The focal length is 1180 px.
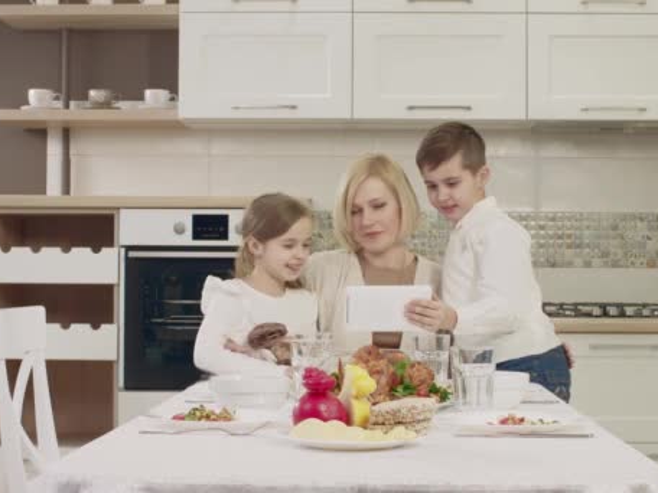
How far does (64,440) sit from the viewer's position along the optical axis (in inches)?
163

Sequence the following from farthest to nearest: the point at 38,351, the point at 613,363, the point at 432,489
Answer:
the point at 613,363 → the point at 38,351 → the point at 432,489

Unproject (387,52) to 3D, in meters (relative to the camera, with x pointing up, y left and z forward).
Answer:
(0.68, -0.20, 4.11)

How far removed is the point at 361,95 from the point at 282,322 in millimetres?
1616

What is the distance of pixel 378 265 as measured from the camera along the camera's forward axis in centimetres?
278

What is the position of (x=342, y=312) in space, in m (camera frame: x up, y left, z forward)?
(-0.15, -0.03, 2.73)

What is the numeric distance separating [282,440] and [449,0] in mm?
2655

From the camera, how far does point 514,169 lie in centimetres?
444

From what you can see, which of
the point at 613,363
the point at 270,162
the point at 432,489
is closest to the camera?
the point at 432,489

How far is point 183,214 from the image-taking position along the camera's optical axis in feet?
12.8

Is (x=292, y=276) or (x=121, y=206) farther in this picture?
(x=121, y=206)

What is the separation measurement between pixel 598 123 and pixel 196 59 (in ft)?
4.70

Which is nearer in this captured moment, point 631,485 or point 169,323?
point 631,485

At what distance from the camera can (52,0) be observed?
14.3 ft

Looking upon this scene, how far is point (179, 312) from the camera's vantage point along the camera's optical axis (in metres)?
3.92

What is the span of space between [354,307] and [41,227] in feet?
7.92

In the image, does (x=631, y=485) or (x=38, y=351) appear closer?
(x=631, y=485)

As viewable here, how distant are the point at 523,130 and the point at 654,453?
51.1 inches

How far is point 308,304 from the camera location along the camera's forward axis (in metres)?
2.73

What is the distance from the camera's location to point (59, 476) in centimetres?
148

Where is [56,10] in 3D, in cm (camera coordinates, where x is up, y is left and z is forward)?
(85, 98, 429)

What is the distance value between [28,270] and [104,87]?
0.92 metres

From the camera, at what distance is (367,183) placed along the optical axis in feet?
8.85
